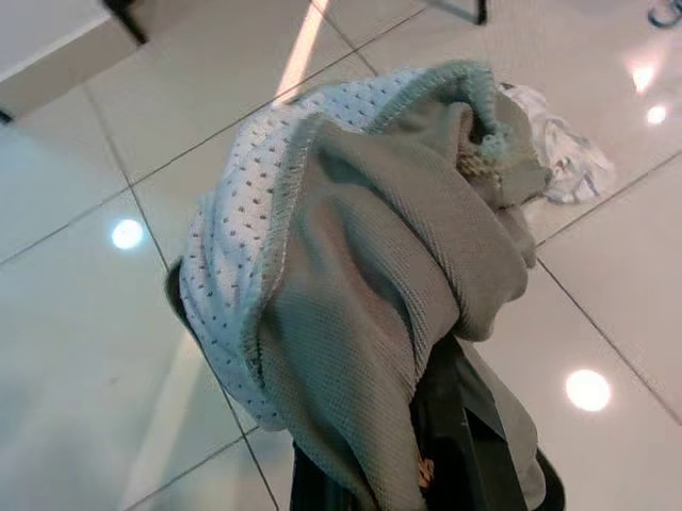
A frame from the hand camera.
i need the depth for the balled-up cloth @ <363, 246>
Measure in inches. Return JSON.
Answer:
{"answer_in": 3.1}
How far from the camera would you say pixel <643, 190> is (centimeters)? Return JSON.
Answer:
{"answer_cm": 71.8}
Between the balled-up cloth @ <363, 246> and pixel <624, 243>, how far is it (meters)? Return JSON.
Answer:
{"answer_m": 0.766}
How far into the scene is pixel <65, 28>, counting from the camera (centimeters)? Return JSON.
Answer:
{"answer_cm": 94.0}
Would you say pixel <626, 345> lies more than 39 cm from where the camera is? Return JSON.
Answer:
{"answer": true}
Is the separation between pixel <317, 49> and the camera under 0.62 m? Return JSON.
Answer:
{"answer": false}
